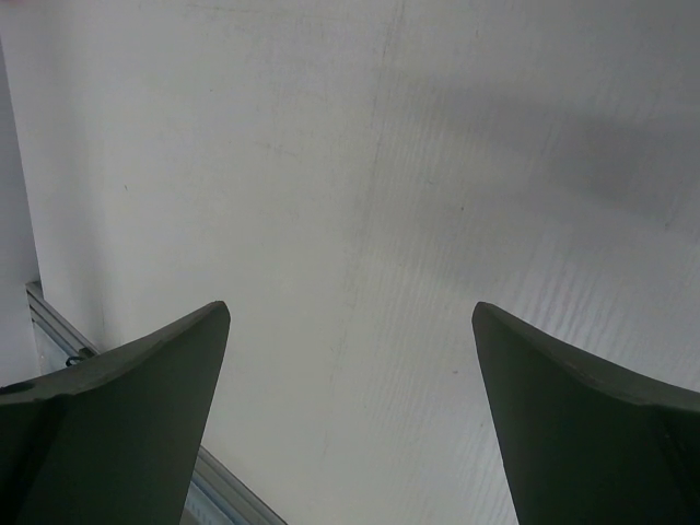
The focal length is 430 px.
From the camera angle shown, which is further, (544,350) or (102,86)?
(102,86)

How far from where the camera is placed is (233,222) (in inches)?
14.01

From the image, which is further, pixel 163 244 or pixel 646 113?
pixel 163 244

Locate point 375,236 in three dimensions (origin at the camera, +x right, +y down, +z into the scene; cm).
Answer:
(1.6, -2.0, 27.6)

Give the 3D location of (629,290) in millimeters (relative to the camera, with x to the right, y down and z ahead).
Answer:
(132, 10, 200)

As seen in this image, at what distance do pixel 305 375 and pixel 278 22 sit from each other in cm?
26.0

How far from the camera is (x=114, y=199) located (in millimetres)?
468

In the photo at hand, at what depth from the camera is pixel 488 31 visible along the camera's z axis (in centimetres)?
20.8

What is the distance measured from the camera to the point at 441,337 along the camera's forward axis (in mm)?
266

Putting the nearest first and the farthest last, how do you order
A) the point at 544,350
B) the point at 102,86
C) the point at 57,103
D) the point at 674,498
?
the point at 674,498 < the point at 544,350 < the point at 102,86 < the point at 57,103

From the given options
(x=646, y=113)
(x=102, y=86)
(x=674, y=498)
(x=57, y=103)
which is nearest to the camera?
(x=674, y=498)

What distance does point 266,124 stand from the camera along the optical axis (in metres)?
0.308

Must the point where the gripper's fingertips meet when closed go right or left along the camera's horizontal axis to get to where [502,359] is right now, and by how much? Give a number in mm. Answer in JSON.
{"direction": "right", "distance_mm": 45}

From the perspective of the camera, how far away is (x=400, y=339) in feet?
0.934

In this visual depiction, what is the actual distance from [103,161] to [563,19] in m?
0.456

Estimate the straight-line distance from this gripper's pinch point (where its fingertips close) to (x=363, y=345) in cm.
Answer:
16.1

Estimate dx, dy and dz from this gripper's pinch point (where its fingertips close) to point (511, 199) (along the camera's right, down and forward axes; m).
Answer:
(0.085, -0.053, 0.072)

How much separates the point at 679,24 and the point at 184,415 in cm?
22.7

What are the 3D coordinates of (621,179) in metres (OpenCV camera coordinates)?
(0.122, -0.040, 0.191)

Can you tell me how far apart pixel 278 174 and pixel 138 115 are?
0.618 ft

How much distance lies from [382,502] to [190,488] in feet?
0.986

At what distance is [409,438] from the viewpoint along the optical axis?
301 mm

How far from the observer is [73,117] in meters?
0.478

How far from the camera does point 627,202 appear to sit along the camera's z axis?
19.2 cm

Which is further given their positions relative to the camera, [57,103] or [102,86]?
[57,103]

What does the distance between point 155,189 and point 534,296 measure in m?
0.355

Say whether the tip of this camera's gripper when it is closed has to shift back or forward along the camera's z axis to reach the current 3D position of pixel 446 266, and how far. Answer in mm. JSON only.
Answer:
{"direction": "forward", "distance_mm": 103}
